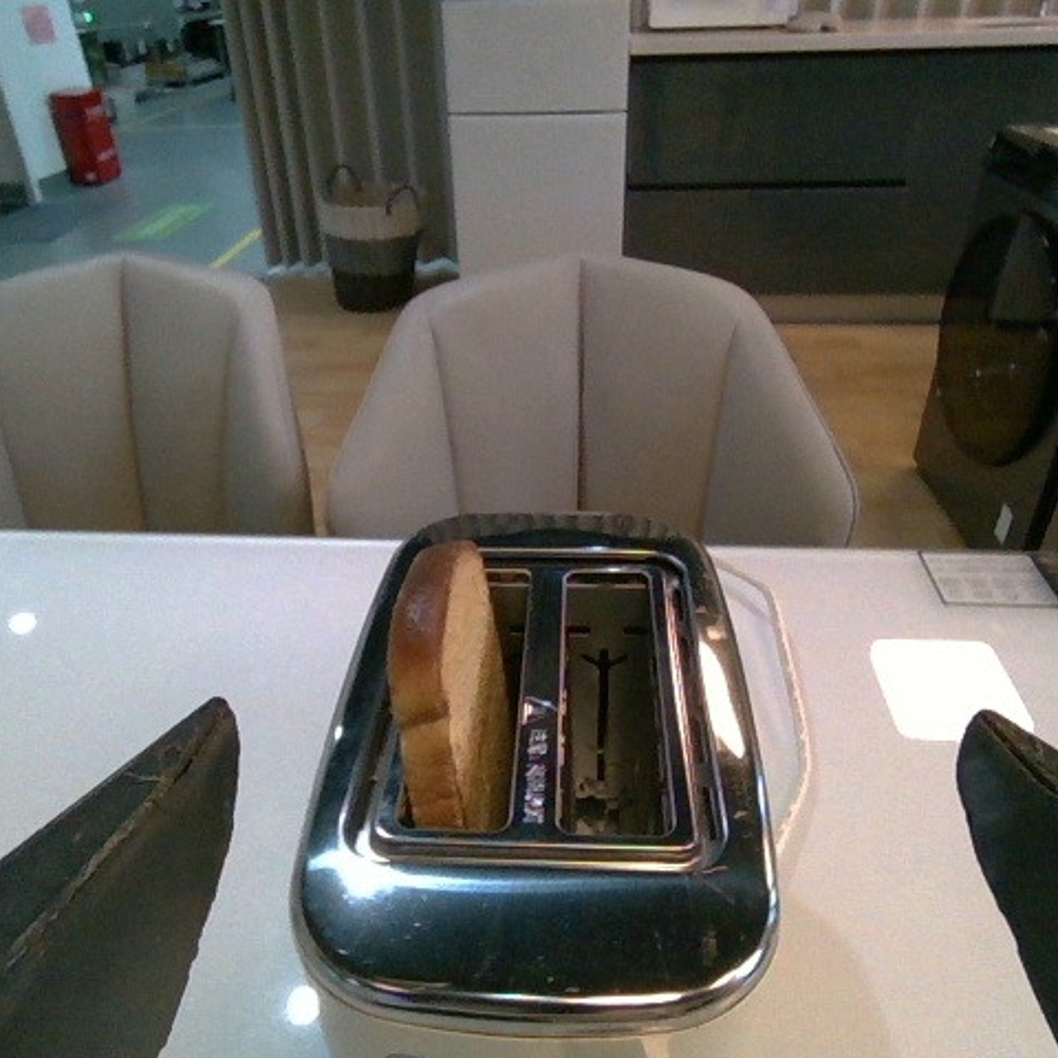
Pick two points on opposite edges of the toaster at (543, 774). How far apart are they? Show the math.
Real size ≈ 15.4 cm
Opposite edges: (318, 774), (763, 774)
Size in the image = 763 − 318 = 445 px
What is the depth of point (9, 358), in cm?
94.7
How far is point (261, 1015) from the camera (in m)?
0.42
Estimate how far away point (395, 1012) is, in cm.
24.2
